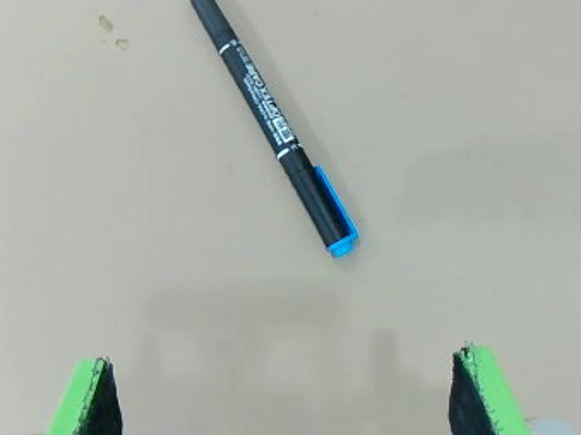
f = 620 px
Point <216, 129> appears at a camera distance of 0.255 metres.
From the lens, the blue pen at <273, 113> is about 0.244 metres away.
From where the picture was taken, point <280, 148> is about 0.243 metres away.
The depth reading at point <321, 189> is 0.241 metres.
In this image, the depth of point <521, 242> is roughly 0.239 metres.
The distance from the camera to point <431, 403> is 0.238 metres.
